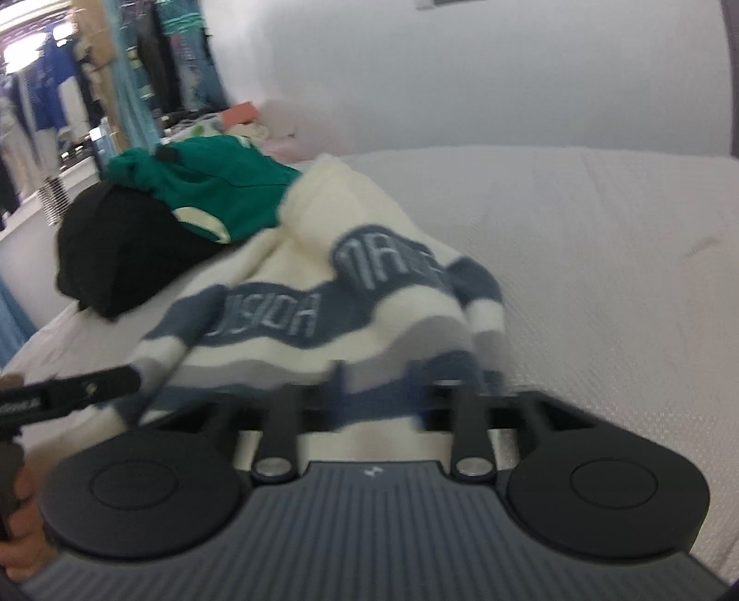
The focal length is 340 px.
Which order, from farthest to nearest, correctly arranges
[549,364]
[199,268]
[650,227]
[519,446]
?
1. [199,268]
2. [650,227]
3. [549,364]
4. [519,446]

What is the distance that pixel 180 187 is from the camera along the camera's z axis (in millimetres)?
488

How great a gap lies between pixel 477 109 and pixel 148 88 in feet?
5.641

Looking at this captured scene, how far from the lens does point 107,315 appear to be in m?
0.432

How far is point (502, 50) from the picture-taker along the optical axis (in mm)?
1092

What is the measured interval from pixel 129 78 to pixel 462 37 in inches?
62.64

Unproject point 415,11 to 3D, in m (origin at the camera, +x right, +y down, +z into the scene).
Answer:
(0.168, -1.254, 1.144)

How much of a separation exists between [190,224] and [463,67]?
1.324 m

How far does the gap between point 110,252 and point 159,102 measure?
1531mm

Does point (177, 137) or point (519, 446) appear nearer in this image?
point (519, 446)

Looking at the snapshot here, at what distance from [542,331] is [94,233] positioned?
0.664 metres

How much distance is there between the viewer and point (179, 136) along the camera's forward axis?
146.8 cm

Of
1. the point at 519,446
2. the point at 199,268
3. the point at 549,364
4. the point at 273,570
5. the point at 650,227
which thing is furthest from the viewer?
the point at 199,268

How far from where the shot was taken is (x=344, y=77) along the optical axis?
59.77 inches

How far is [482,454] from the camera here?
6.1 centimetres

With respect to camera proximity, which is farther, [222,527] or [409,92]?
[409,92]

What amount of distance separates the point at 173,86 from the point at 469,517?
6.610 ft

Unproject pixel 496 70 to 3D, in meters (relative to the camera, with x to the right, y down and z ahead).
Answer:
(0.502, -0.938, 1.164)

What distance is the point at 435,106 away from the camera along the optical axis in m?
1.410

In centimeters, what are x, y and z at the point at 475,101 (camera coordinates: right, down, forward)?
(43.3, -84.3, 130.1)

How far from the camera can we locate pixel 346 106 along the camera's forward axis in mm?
1629

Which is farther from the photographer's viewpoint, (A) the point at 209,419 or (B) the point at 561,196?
(B) the point at 561,196

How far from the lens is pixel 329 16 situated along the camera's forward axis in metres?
1.318
